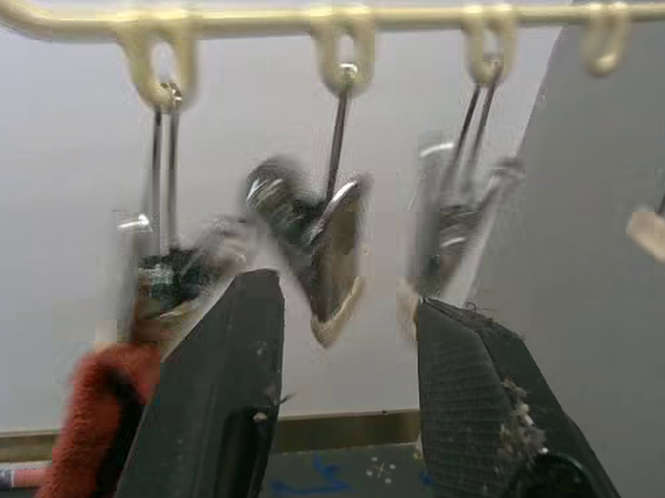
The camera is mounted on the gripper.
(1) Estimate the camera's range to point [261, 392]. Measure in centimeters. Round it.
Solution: 7 centimeters
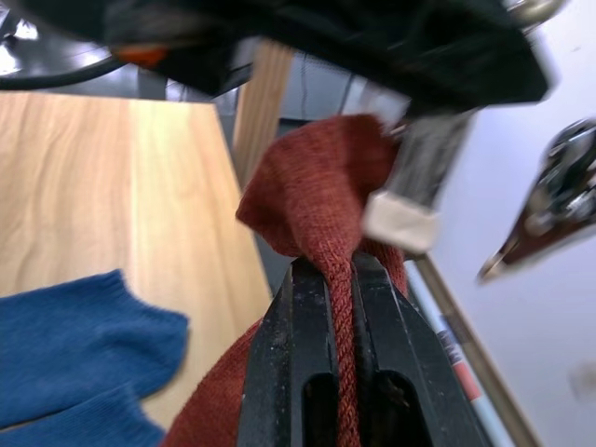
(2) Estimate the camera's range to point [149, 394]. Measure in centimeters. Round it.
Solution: 23 centimeters
